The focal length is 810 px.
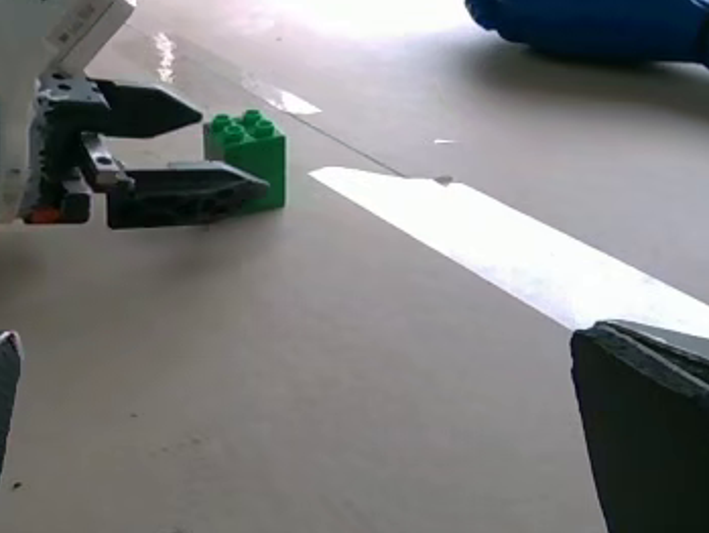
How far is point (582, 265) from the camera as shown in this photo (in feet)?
1.198

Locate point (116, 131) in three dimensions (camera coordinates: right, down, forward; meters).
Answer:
(-0.112, -0.064, 0.369)

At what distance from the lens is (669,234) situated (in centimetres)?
38.9

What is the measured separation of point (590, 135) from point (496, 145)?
5.5 cm

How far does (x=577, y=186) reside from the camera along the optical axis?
424 millimetres

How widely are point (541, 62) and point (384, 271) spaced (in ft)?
0.957

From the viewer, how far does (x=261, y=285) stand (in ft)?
1.111

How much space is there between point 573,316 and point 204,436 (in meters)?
0.156

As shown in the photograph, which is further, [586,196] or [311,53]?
[311,53]

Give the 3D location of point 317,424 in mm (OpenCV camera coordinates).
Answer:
(-13, 53, 273)

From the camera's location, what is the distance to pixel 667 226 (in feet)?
1.293

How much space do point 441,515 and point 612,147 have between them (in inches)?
11.01

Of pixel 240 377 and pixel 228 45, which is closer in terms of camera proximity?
pixel 240 377

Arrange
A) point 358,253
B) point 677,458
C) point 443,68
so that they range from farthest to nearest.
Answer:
point 443,68
point 358,253
point 677,458

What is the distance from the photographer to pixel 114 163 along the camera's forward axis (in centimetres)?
32.6

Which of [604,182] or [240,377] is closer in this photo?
[240,377]

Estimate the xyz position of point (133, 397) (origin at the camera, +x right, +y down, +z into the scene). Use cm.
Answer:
(-7.8, 4.6, 27.6)

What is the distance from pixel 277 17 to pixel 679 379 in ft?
1.964

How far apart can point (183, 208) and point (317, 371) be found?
110 millimetres

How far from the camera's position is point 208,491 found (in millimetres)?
245

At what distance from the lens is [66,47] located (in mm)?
303

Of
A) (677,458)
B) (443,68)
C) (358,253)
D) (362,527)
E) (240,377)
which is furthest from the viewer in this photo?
(443,68)

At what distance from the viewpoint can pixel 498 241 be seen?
37.8cm
